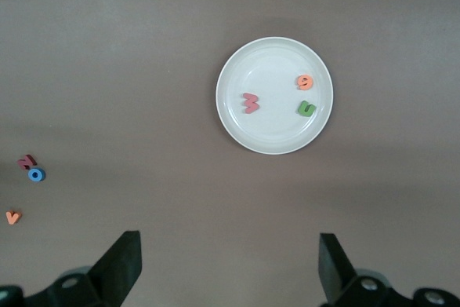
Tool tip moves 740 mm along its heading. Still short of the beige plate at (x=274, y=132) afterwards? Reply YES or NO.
NO
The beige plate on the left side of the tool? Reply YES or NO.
NO
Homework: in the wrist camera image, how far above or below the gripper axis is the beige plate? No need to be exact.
up 10 mm
